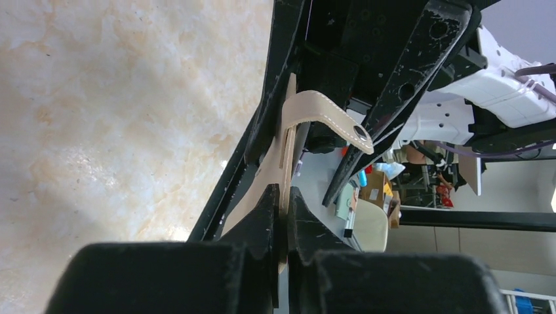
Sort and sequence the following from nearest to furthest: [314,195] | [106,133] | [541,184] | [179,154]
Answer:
[106,133] → [179,154] → [314,195] → [541,184]

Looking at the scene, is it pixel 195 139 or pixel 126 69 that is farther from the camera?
pixel 195 139

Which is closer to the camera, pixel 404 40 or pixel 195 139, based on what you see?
pixel 404 40

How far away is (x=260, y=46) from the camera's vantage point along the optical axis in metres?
0.56

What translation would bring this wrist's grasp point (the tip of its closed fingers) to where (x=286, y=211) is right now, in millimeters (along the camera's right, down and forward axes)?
(2, 2, -40)

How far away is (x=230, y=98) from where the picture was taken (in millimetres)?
463

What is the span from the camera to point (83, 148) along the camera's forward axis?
267mm

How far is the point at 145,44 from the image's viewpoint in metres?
0.33

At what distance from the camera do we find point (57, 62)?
0.25 m

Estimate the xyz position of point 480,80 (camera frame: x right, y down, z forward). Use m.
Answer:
(0.213, -0.083, 0.303)

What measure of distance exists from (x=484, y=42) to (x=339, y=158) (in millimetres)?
638

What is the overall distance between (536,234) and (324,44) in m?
4.86

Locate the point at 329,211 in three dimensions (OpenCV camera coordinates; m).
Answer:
(0.131, 0.153, 0.793)

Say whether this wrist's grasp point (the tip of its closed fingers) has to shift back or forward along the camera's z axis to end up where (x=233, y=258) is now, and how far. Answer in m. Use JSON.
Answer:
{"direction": "back", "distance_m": 0.116}

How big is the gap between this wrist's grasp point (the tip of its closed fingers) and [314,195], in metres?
0.58

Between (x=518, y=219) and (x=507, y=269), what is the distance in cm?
67.1

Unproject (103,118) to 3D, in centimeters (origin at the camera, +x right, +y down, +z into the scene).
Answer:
(-18.2, -3.9, 28.6)

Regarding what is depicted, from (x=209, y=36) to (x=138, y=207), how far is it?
27.1 cm

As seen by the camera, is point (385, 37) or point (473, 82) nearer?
point (385, 37)

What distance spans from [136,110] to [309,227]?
0.972 feet

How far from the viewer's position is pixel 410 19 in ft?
0.51

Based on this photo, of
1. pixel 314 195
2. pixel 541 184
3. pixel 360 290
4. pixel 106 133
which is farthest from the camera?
pixel 541 184

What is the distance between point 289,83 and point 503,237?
4849mm

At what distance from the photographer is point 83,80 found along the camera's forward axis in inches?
10.67

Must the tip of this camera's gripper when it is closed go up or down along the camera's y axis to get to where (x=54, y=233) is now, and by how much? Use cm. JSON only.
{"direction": "down", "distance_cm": 4.7}

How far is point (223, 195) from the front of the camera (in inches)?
17.23

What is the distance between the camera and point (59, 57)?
255mm
